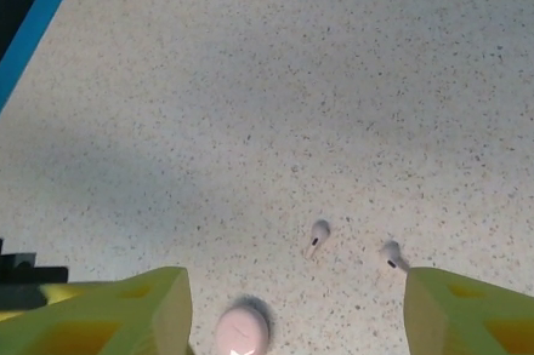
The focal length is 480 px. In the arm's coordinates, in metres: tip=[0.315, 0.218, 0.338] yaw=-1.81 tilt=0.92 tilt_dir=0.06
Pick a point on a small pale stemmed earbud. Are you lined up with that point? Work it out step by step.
Small pale stemmed earbud: pixel (321, 230)
Where the gripper would land if lowered vertically: (444, 309)
Gap right in the image ≈ -0.098 m
Gap up in the image ≈ 0.068 m
Image right, in the arm's axes = (cos(yaw), sin(yaw)) = (cos(-1.81), sin(-1.81)) = (-0.237, -0.972)
Image up, in the arm's axes = (-sin(yaw), cos(yaw)) = (0.972, -0.237)
Move = gap right × image right + gap up × image up = -0.098 × (-0.237, -0.972) + 0.068 × (0.972, -0.237) = (0.089, 0.079) m
New position = tip + move = (0.315, 0.218) + (0.089, 0.079) = (0.404, 0.297) m
Distance to move = √(0.089² + 0.079²) = 0.119 m
Lined up (within 0.02 m)? 0.119 ≥ 0.02, so no
